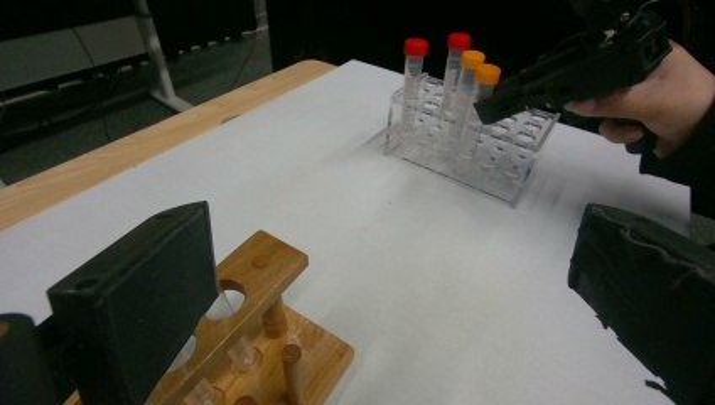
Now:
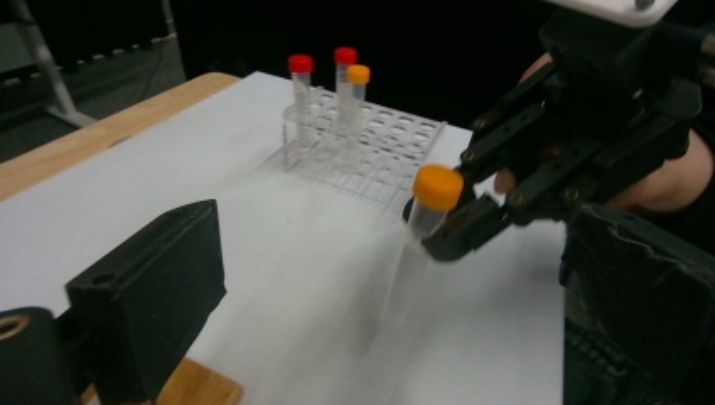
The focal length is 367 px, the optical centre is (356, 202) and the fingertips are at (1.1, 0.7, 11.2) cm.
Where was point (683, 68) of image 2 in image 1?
out of view
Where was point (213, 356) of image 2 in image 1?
[324, 318]
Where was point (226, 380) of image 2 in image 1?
[340, 341]
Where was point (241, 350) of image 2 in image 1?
[348, 317]
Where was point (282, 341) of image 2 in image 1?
[388, 314]
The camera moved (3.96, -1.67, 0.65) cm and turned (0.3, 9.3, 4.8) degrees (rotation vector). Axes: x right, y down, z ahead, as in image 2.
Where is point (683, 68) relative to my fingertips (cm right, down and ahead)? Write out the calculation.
In image 1: out of view, so can't triangulate
Estimated depth: about 15.1 cm
Right of the camera: about 13.6 cm
Down from the camera: about -5.6 cm
Offset = (right, down, depth) - fingertips = (13.6, -5.6, 15.1) - (1.1, 0.7, 11.2) = (12.5, -6.3, 3.9) cm
Between the fingers? no
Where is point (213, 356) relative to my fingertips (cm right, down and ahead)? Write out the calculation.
In image 1: (324, 318)
Lens distortion: small
Corrected for the turn = (324, 318) rotated by (-0.3, -9.3, -4.8) degrees = (273, 328)
Parallax in x = 273 - 213 = 60 px
Pixels from centre = 273 - 356 = -83 px
Depth = (focal length * move right - pixels from centre * move ahead) / parallax = (367 * 3.96 - (-83) * 0.65) / 60 = (1453.32 - (-53.95)) / 60 = 1507.27 / 60 = 25.1 cm
Right of the camera = (x - centre x) * depth / focal length = (213 - 356) * 25.1 / 367 = -9.8 cm
Down from the camera = (y - centre y) * depth / focal length = (356 - 202) * 25.1 / 367 = 10.5 cm
Offset = (right, down, depth) - fingertips = (-9.8, 10.5, 25.1) - (1.1, 0.7, 11.2) = (-10.9, 9.8, 13.9) cm
Between the fingers? no
